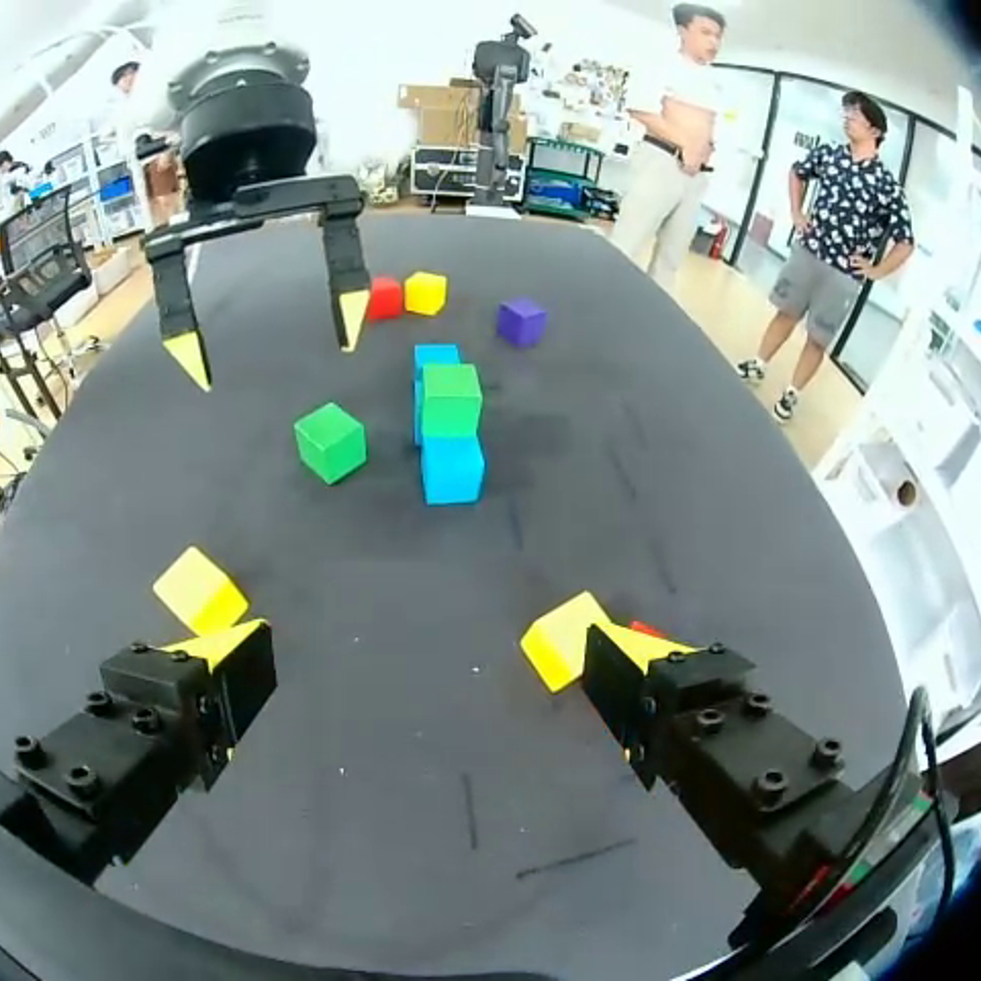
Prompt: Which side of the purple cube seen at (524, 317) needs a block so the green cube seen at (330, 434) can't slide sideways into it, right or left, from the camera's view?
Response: left

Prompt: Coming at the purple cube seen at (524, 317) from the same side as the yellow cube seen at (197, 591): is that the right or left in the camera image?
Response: left

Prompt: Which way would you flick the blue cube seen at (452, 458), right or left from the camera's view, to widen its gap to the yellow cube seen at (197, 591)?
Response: right

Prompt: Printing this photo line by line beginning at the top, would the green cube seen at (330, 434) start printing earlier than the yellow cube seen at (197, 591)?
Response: yes

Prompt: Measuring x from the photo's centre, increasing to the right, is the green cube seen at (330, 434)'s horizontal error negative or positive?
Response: negative

